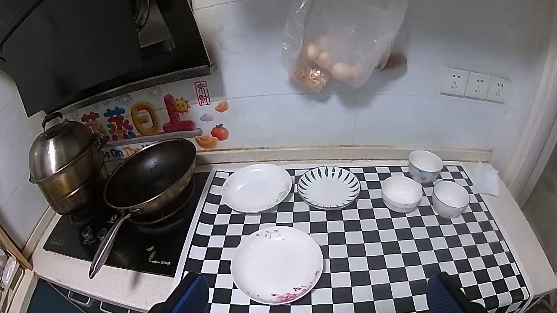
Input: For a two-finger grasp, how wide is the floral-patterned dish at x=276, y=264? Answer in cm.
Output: 20.8
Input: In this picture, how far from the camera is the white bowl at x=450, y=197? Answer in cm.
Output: 68.3
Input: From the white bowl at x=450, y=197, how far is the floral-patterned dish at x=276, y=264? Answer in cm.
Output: 49.9
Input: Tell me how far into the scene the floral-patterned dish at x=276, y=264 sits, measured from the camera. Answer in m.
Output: 0.596
